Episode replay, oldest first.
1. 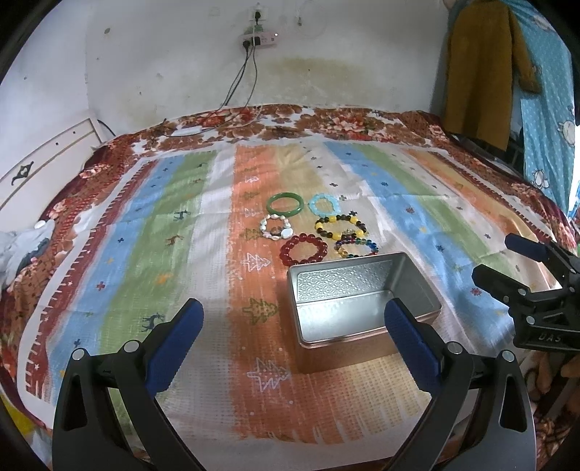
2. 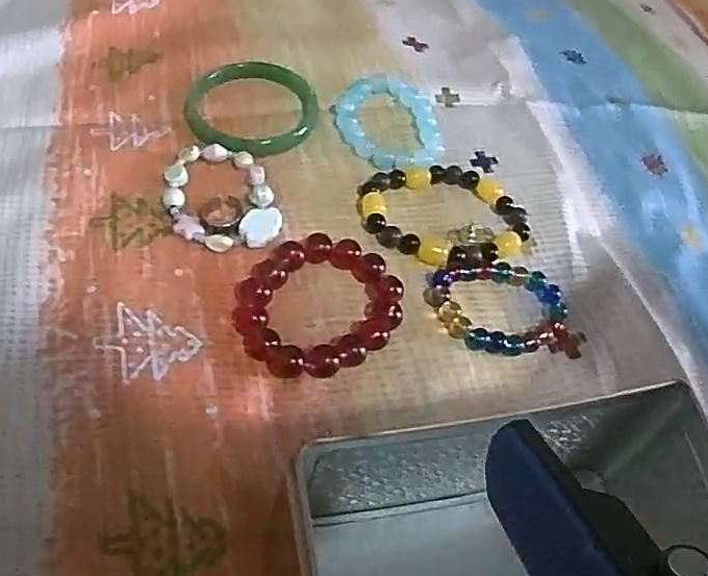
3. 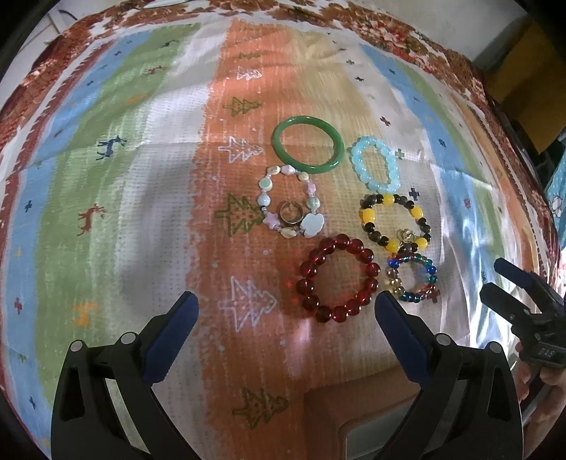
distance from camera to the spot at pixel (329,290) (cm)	17
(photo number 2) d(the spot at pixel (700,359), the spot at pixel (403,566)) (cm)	20
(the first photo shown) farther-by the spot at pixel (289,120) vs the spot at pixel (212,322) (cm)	67
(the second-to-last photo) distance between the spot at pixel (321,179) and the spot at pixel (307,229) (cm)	4
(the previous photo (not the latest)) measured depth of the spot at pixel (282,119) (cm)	35
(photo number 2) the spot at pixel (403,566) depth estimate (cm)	21
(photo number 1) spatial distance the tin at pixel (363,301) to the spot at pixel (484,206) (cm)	57
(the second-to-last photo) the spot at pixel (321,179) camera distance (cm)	32
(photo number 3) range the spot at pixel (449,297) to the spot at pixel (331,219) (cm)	17
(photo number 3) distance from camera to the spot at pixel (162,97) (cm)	19
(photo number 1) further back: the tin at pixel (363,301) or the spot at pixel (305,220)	spot at pixel (305,220)
